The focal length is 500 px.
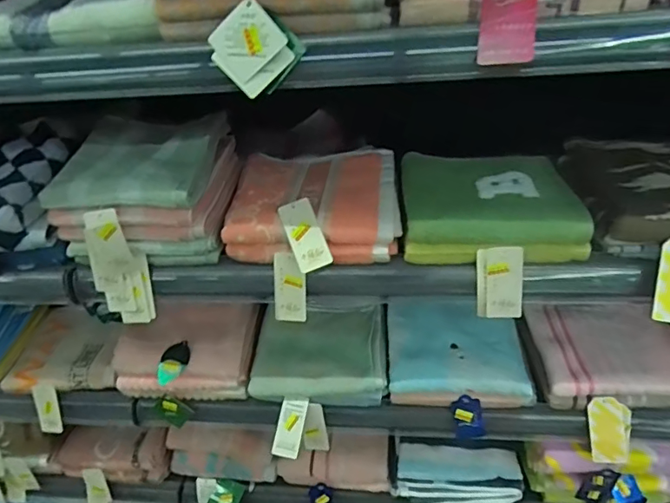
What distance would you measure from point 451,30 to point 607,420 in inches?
20.90

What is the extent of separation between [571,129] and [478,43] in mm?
285

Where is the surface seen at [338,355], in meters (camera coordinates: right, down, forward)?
(0.006, 0.148, 0.712)

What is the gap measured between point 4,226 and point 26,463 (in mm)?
536

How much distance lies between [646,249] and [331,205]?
0.327m

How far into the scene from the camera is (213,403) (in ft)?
2.365

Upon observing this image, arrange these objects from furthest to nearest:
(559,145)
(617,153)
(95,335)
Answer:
(95,335) → (559,145) → (617,153)

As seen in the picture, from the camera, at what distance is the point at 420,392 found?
66.6cm

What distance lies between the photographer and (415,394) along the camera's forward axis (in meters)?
0.672

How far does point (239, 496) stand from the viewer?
86.6 centimetres

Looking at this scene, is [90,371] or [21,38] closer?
[21,38]

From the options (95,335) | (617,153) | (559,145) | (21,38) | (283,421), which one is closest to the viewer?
(21,38)

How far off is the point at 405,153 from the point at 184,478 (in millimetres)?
677

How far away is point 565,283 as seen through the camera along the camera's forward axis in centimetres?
52.6

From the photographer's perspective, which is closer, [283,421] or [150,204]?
[150,204]

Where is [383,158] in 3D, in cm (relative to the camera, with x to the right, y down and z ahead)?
(6.0, -11.6, 61.9)

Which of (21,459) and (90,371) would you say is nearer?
(90,371)

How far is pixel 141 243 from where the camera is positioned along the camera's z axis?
54.9 cm

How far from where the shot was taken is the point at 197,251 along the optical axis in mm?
561

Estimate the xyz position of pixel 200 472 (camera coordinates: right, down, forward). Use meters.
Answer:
(-0.233, 0.382, 0.862)

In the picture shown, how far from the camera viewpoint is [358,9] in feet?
1.274

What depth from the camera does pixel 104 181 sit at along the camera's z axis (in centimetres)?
52.0

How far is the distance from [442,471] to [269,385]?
0.316 metres
